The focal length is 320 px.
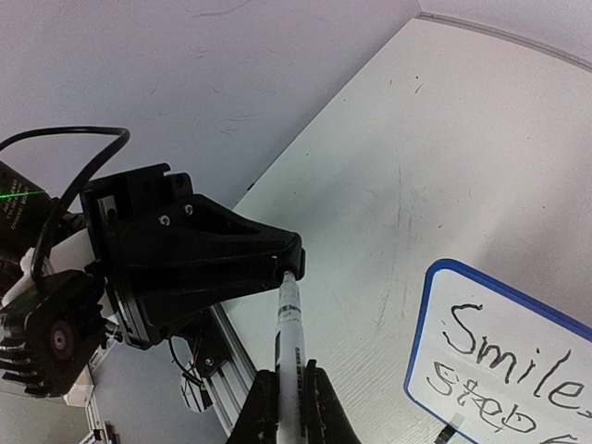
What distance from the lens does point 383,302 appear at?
1.267 feet

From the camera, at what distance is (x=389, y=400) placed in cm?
32.7

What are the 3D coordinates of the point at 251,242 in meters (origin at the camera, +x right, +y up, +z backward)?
(-0.017, -0.009, -0.142)

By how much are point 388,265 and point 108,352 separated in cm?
71.2

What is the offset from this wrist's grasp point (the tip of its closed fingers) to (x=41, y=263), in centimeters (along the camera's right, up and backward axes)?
(-11.2, 3.3, -1.7)

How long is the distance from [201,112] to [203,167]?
10.8 centimetres

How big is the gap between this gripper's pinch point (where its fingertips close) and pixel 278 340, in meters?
0.015

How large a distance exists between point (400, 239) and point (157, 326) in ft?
1.109

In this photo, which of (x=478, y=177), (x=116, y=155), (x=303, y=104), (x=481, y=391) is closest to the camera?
(x=481, y=391)

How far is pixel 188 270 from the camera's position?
14.4 cm

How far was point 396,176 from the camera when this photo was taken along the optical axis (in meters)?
0.452

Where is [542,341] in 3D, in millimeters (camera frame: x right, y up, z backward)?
(150, -71, -139)

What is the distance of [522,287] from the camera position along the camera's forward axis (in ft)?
0.959

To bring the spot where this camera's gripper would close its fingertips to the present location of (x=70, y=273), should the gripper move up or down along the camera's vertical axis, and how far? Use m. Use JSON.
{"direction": "up", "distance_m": 0.030}

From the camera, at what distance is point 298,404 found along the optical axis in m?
0.072

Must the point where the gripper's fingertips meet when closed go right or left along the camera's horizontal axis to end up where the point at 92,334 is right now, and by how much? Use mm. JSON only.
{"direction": "left", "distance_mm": 87}

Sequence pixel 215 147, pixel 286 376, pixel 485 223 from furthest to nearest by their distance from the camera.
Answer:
pixel 215 147
pixel 485 223
pixel 286 376

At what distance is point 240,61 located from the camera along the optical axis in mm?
492

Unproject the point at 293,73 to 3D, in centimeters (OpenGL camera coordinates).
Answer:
(0.7, 27.9, -55.2)

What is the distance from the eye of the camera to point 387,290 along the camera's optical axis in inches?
15.39

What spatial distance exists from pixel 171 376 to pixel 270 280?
0.519 meters

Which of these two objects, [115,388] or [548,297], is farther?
[115,388]

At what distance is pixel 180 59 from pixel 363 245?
0.401 m

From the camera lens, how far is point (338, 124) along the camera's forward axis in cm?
56.6

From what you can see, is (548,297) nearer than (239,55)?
Yes

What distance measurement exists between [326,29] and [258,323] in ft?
1.780

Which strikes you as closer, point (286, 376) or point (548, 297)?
point (286, 376)
